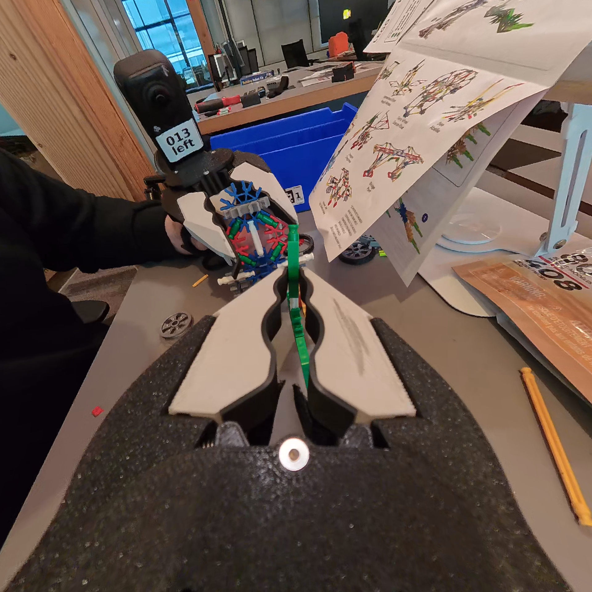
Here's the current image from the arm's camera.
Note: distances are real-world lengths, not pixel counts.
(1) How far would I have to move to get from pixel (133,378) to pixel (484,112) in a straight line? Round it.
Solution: roughly 34cm
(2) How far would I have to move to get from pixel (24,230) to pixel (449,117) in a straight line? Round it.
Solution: roughly 44cm
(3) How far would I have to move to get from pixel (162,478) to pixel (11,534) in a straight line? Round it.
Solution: roughly 25cm
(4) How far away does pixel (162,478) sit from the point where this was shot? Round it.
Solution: roughly 5cm
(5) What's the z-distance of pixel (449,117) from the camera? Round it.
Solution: roughly 15cm
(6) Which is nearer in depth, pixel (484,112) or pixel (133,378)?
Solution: pixel (484,112)
